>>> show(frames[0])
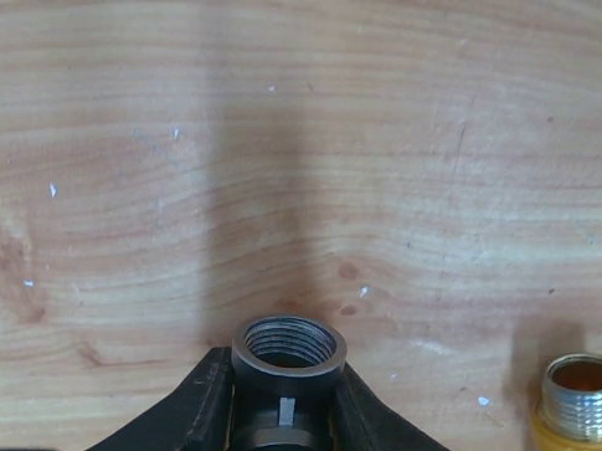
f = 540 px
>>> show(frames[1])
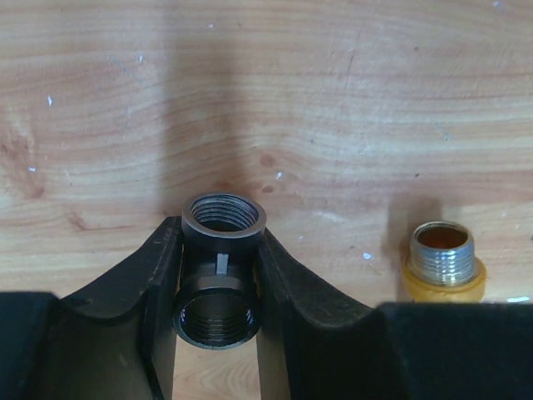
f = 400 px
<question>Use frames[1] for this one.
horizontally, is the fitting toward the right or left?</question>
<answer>Right</answer>
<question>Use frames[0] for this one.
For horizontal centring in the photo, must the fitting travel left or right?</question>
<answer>Left</answer>
